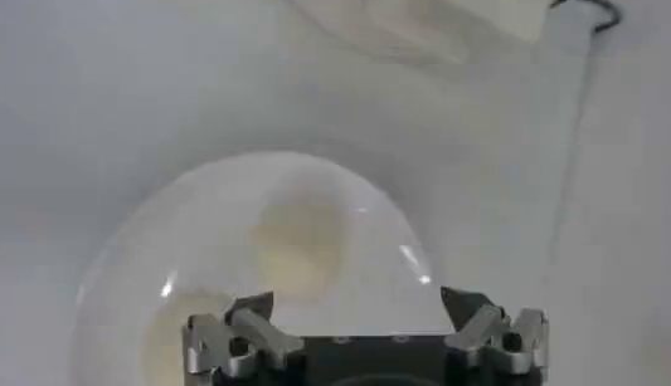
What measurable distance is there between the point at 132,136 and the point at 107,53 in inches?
2.60

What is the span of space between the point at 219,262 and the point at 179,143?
104 millimetres

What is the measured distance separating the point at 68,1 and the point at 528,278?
53.0cm

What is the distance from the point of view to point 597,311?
42.6 centimetres

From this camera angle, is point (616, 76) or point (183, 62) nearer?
point (183, 62)

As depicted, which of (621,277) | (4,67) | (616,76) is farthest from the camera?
(616,76)

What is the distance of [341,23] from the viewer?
13.96 inches

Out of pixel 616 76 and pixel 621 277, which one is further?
pixel 616 76

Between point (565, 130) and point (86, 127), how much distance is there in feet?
1.70

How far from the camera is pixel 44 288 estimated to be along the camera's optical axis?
306 millimetres

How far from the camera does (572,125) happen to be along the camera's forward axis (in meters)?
0.51

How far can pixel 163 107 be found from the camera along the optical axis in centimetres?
33.6

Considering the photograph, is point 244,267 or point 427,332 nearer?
point 244,267

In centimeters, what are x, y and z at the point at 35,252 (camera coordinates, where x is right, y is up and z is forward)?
(-22.2, -4.4, 30.4)

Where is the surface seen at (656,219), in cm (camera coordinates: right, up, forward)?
(32.0, -2.6, 39.9)

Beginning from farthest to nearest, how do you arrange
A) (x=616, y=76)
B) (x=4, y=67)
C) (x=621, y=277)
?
1. (x=616, y=76)
2. (x=621, y=277)
3. (x=4, y=67)

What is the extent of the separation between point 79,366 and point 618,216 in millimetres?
523

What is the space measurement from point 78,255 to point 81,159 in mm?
74

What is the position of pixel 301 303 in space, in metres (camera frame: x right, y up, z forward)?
(-0.031, -0.102, 0.378)

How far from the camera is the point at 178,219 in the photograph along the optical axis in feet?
1.08

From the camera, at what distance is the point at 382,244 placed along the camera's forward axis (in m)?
0.40

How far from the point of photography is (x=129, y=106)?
0.33m

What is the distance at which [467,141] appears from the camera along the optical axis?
0.45 meters
